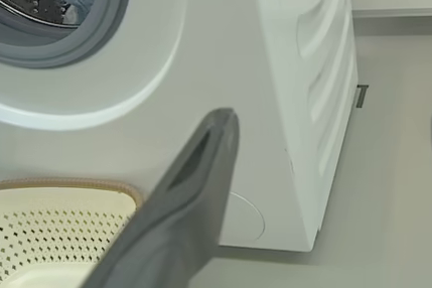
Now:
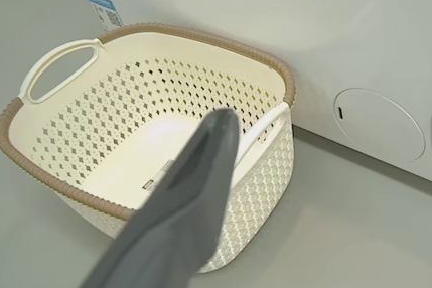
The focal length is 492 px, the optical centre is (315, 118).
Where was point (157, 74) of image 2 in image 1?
[8, 229]
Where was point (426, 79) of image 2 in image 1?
[249, 167]
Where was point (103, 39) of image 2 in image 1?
out of view
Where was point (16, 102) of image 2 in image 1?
out of view
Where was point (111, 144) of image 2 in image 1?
out of view
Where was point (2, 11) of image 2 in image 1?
out of view
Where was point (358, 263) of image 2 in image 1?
out of view
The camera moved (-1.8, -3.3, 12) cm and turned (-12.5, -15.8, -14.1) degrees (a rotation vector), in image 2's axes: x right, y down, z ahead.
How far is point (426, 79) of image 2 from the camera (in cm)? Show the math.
Same point in image 1: (249, 167)
Lens distortion: small
Without the rotation = (249, 167) rotated by (12.5, 15.8, 14.1) degrees = (388, 59)
Shift in x = 388 − 426 = -38 px
Pixels from centre = 388 − 315 = 73 px
Depth = (focal length × move right − pixels from centre × move ahead) / shift = (492 × (-1.8) − 73 × 12) / (-38) = (-885.6 − 876) / (-38) = -1761.6 / (-38) = 46.4 cm
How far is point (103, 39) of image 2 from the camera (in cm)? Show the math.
Same point in image 1: out of view, so can't triangulate
Depth ≈ 61.6 cm
